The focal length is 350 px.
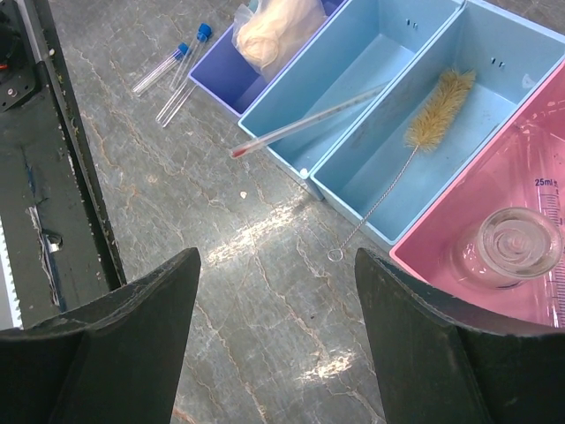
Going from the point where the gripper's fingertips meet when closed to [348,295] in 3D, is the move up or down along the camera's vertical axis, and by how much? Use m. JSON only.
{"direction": "down", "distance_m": 0.048}

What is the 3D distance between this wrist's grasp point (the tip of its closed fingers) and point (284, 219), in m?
0.169

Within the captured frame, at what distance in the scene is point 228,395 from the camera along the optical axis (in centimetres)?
29.5

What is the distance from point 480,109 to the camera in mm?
285

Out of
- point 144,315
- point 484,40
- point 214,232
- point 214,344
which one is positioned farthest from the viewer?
point 214,232

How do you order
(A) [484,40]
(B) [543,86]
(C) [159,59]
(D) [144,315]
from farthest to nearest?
1. (C) [159,59]
2. (A) [484,40]
3. (B) [543,86]
4. (D) [144,315]

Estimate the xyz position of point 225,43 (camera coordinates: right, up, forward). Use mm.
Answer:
(-48, 148, 301)

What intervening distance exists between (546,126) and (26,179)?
0.547 metres

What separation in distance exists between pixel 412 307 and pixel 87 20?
0.562m

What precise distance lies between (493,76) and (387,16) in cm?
10.2

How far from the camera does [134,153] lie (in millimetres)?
388

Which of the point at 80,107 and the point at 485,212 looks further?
the point at 80,107

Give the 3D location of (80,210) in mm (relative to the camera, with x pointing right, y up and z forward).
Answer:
(-228, 2, 390)

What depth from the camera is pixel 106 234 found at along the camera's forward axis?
0.376m

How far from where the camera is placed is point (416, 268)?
0.271m

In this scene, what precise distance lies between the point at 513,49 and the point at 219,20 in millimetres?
303

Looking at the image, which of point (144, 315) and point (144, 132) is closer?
point (144, 315)

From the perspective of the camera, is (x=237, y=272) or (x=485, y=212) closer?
(x=485, y=212)

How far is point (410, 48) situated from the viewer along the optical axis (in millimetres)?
312

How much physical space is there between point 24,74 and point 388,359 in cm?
57.3

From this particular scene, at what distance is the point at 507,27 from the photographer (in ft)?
0.747

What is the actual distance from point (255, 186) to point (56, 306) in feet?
0.823

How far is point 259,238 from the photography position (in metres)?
0.320

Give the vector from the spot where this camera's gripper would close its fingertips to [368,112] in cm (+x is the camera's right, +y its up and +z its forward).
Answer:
(6.3, 9.0, 9.1)

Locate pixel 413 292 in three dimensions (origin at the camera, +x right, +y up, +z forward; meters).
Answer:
(0.037, -0.022, 0.096)

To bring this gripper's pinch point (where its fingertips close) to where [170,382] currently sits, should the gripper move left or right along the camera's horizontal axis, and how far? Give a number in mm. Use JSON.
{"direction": "left", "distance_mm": 34}

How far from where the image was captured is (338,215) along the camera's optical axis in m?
0.303
